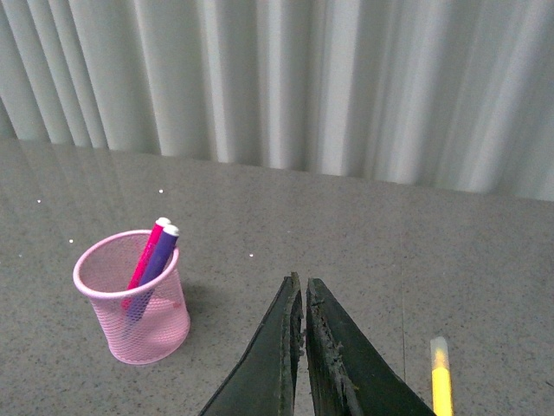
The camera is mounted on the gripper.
pixel (152,142) range from camera	79 centimetres
farther target (pixel (305,28), pixel (532,242))	Pixel (305,28)
measured distance pixel (532,242) to pixel (496,18)	33 centimetres
deeper of pixel (479,252) and pixel (250,172)	Pixel (250,172)
distance camera to pixel (506,361)	32 centimetres
est. distance pixel (250,172) to pixel (305,28)	27 centimetres
pixel (496,18) camera distance	50 centimetres
